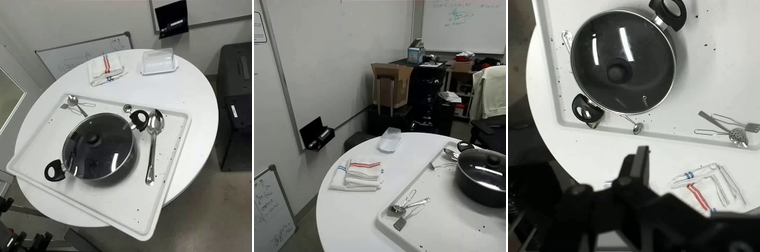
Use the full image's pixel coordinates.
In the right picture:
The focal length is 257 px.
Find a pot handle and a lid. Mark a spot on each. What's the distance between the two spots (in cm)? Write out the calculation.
Pot handle: at (679, 21), depth ≈ 52.3 cm
Lid: at (652, 67), depth ≈ 68.4 cm
Offset in the image plane ≈ 8.7 cm
Depth offset = 68.4 − 52.3 = 16.1 cm
Distance = √(offset in the image plane² + depth offset²) = √(8.7² + 16.1²) = 18.3 cm
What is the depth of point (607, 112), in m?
0.79
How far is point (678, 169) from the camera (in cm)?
86.8
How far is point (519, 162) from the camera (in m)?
1.33
